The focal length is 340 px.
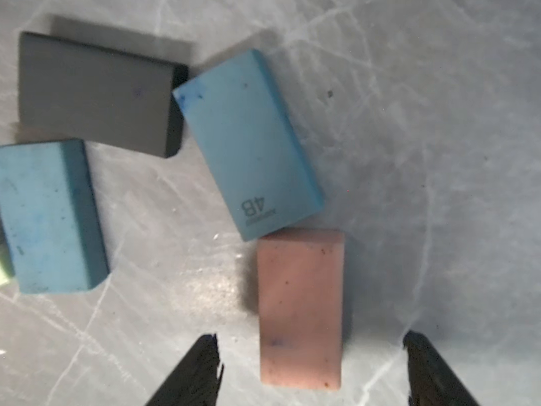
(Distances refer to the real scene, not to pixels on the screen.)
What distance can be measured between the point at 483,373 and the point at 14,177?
153mm

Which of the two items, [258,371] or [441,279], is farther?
[258,371]

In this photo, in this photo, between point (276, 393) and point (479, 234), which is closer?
point (479, 234)

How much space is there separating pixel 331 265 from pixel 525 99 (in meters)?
0.07

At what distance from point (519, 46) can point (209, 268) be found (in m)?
0.11

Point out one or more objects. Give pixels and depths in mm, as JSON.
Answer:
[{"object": "pink eraser", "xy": [299, 310], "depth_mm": 101}]

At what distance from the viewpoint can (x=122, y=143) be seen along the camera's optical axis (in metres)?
0.10

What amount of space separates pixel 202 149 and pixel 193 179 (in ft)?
0.05

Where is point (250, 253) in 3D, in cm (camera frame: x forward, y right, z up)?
(11.1, -0.6, -1.4)

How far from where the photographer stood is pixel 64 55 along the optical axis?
95mm

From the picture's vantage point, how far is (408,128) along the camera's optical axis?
8.9 centimetres

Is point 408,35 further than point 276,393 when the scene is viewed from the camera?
No

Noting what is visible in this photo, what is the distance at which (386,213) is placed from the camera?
9.7 cm

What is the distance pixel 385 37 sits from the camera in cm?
8.4

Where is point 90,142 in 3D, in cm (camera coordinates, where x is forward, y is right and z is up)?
(11.2, -5.5, 1.8)

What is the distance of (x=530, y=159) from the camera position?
8.4cm

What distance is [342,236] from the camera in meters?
0.10

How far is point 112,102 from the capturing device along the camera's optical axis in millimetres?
97
